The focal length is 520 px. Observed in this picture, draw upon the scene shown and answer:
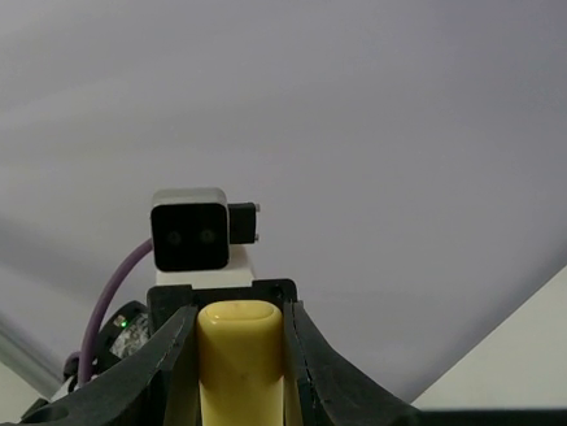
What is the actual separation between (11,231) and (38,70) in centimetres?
24.3

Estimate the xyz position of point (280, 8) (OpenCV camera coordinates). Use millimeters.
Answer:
(-4, -253, 655)

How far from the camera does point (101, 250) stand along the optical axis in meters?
0.75

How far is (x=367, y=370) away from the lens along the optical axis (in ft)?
2.44

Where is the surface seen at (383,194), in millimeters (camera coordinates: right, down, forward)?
(131, -24, 689)

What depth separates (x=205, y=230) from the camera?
10.78 inches

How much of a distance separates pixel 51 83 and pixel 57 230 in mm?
210

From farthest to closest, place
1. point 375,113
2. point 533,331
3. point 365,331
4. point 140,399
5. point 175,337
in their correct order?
point 365,331
point 375,113
point 533,331
point 175,337
point 140,399

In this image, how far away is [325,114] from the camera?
2.219 ft

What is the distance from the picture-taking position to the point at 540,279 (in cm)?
68.9

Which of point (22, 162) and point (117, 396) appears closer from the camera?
point (117, 396)

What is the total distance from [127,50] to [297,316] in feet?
2.11

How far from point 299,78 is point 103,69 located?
10.43 inches

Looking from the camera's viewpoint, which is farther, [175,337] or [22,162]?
[22,162]

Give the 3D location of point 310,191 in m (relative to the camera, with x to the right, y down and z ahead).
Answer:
(0.036, -0.028, 0.699)

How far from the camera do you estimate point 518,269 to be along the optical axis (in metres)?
0.69

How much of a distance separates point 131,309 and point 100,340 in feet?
0.09

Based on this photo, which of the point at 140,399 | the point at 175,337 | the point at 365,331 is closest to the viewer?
the point at 140,399

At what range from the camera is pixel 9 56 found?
2.317ft

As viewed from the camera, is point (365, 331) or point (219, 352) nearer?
point (219, 352)

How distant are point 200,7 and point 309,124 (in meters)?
0.20

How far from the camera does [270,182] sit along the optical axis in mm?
702

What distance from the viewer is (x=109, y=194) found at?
28.77 inches
